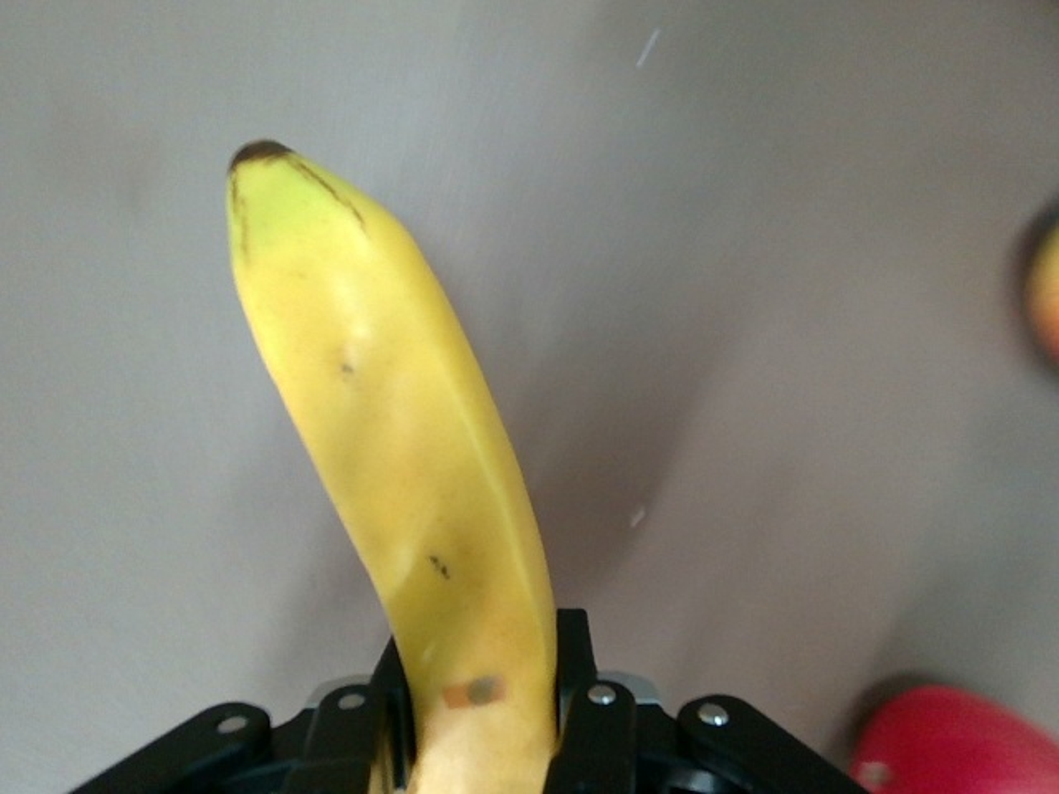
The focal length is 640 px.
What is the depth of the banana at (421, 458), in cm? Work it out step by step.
Actual size: about 3.3 cm
Edges: (329, 490), (504, 430)
Size in the image = sqrt((504 - 329)^2 + (490 - 430)^2) = 185 px
Depth = focal length * actual size / size in the image = 640 * 3.3 / 185 = 11.4 cm
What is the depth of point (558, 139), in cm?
19.0
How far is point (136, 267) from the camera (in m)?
0.177
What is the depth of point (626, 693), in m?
0.118
